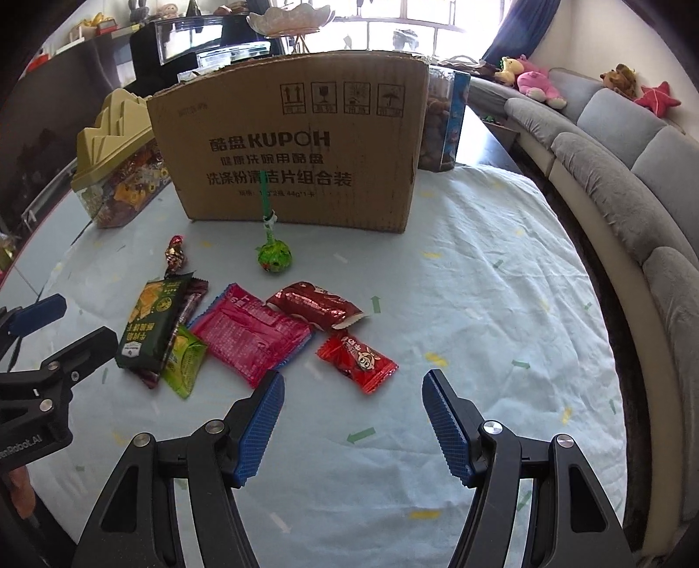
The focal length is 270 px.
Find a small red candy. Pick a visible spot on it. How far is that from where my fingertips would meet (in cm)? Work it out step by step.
Where the fingertips would meet: at (355, 375), depth: about 12.9 cm
Small red candy: at (356, 358), depth: about 14.9 cm
Forward = object depth - fingertip depth = 14.9 - 12.9 = 2.0 cm
Right of the fingertips: about 0.1 cm
Down from the fingertips: about -0.4 cm
Straight-line distance = sqrt(forward^2 + right^2 + down^2) = sqrt(2.0^2 + 0.1^2 + (-0.4)^2) = 2.0 cm
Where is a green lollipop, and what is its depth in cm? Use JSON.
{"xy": [273, 256], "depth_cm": 19.0}
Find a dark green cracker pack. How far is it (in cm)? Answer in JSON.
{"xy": [153, 323], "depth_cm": 15.2}
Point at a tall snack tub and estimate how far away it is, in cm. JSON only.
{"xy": [441, 122], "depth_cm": 25.5}
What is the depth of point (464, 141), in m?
0.41
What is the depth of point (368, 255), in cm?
21.6
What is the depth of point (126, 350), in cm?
13.7
